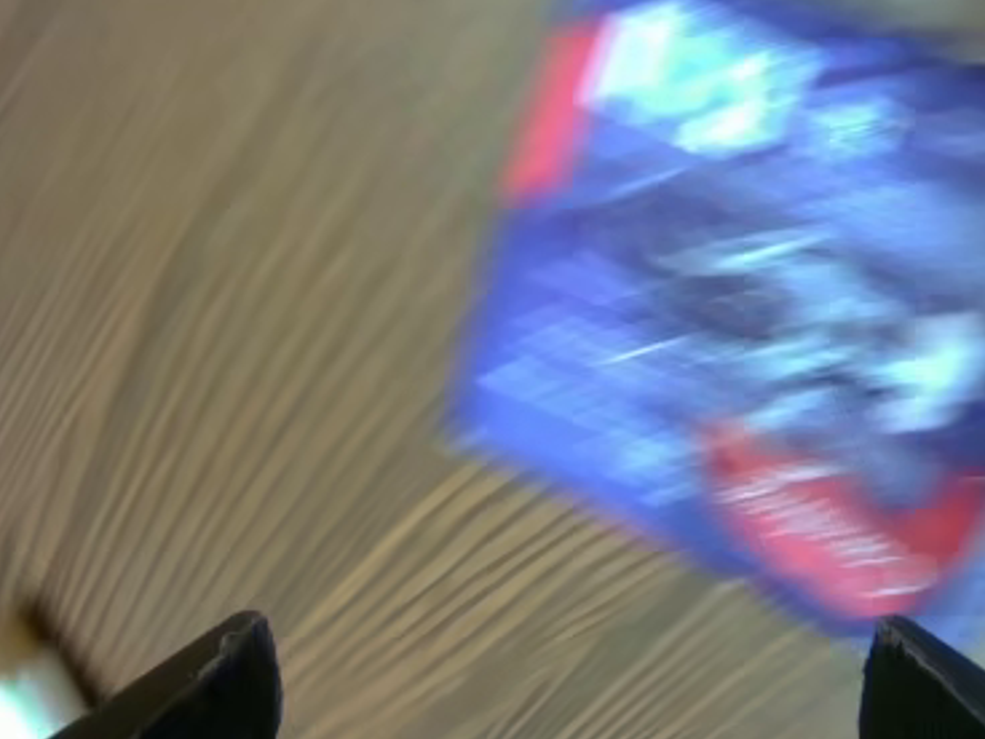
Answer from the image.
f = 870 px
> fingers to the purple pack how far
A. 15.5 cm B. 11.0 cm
B
